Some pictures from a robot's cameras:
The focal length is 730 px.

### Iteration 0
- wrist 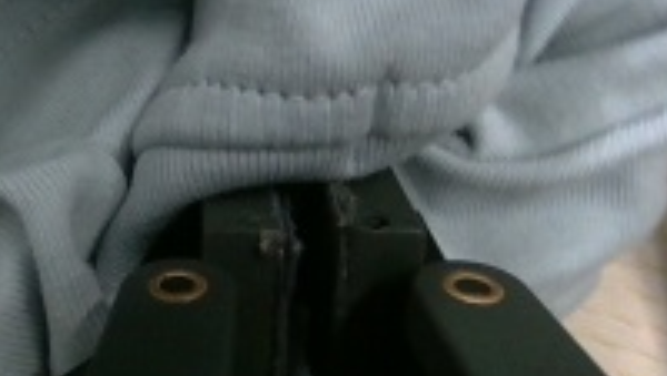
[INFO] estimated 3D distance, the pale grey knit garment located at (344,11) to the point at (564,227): 46 mm
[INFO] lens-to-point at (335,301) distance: 77 mm

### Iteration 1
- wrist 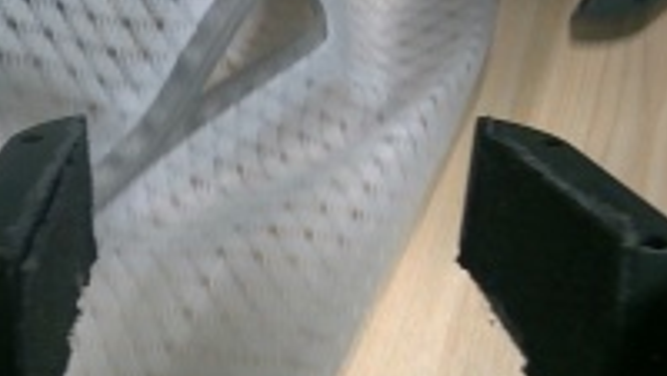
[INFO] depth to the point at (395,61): 195 mm
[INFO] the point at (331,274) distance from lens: 164 mm
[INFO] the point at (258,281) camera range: 158 mm
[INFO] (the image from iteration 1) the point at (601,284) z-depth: 78 mm
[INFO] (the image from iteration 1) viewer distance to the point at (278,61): 180 mm
